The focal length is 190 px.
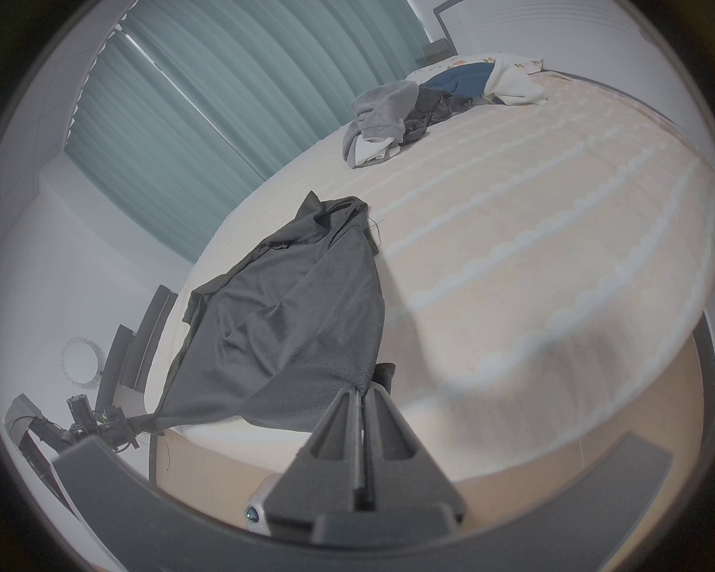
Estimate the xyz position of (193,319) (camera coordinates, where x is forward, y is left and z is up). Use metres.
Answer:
(0.417, 0.435, -0.089)

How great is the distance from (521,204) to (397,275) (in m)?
0.154

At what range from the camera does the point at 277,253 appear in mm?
346

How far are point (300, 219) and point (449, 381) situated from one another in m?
0.298

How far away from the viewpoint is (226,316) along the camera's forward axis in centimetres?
33.6

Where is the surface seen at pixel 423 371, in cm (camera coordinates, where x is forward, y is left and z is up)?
(13.2, -5.0, -6.3)

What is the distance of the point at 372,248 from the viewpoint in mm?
225

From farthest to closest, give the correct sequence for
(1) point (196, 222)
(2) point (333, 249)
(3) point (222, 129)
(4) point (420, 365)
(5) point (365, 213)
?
(1) point (196, 222) > (3) point (222, 129) > (5) point (365, 213) > (2) point (333, 249) > (4) point (420, 365)

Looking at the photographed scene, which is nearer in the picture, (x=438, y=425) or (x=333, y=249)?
(x=438, y=425)

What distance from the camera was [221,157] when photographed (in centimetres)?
123.2

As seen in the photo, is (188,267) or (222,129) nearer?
(222,129)

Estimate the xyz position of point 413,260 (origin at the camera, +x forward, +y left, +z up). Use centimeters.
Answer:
(19.1, -5.8, 2.6)

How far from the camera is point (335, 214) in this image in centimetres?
31.3

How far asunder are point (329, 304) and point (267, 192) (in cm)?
89.7

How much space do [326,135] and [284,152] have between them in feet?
1.199

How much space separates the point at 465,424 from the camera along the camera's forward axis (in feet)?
0.327

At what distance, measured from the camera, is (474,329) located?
0.418 ft

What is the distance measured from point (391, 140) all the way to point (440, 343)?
369mm

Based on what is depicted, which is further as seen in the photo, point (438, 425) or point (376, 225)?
point (376, 225)

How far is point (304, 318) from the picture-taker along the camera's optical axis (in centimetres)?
21.3

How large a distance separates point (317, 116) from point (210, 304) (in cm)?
149.2

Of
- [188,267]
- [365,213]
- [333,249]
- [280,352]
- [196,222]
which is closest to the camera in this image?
[280,352]

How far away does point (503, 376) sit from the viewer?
10.2cm
